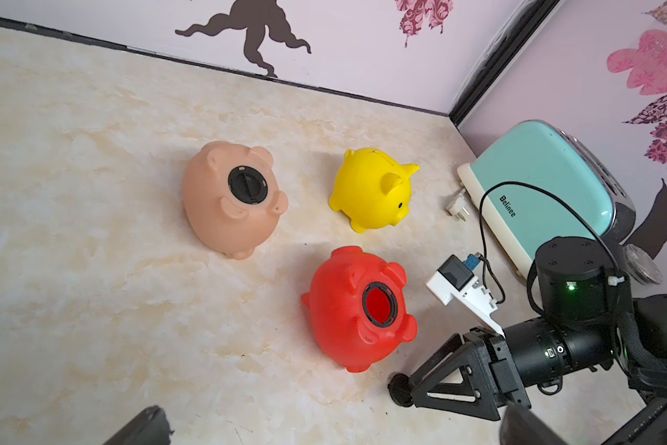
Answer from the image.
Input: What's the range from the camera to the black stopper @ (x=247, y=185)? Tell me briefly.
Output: Its depth is about 368 mm.
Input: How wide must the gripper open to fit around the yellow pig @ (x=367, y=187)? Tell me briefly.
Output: Around 109 mm across.
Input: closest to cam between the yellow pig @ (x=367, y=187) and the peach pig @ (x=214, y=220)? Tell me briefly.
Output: That would be the peach pig.
